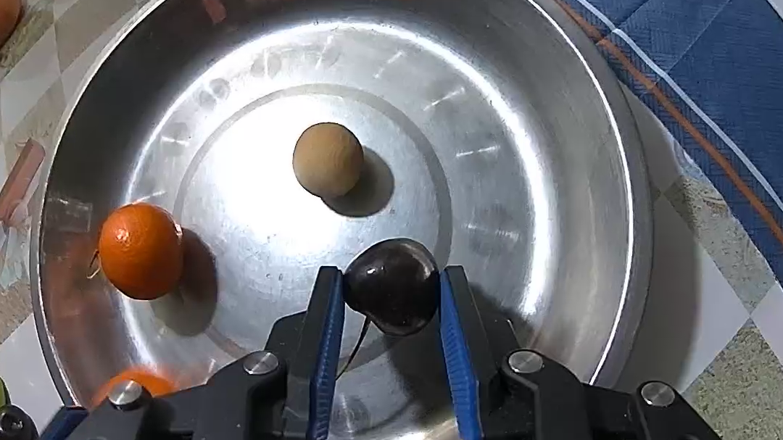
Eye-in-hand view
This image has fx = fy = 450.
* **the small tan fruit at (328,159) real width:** 2.6 cm
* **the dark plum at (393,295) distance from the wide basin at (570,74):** 8.9 cm
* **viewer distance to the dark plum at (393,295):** 11.7 cm
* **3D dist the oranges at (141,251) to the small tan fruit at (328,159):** 7.5 cm
